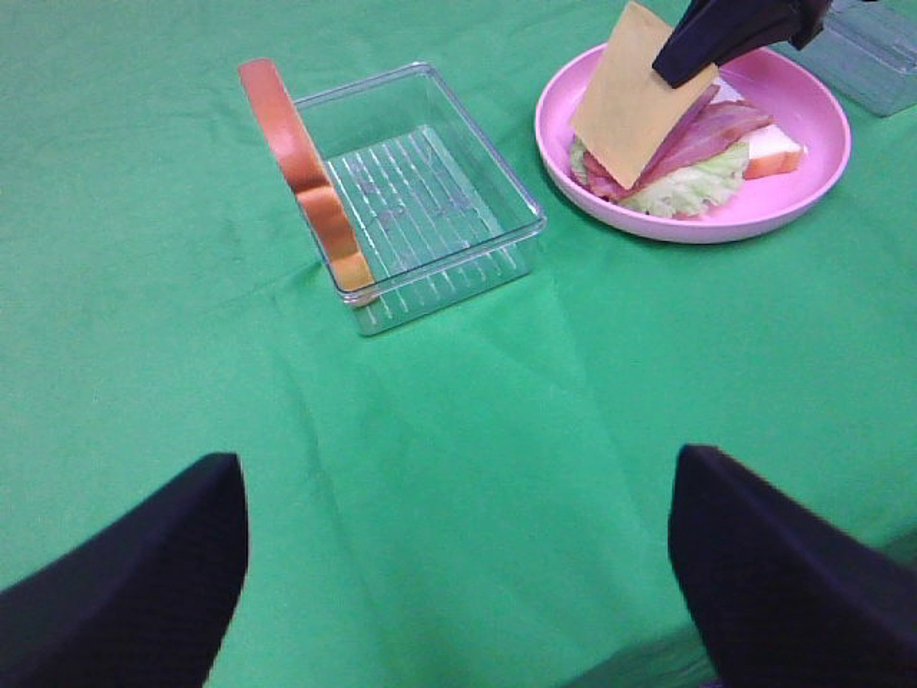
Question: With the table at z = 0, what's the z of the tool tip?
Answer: 0.238 m

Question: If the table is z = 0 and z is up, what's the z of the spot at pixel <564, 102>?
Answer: 0.017 m

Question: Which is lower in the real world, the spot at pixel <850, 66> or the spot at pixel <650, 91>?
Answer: the spot at pixel <850, 66>

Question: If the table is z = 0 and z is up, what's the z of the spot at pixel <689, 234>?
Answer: 0.018 m

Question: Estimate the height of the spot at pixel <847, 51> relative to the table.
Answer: 0.026 m

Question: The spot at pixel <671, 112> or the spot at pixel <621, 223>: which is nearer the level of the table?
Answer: the spot at pixel <621, 223>

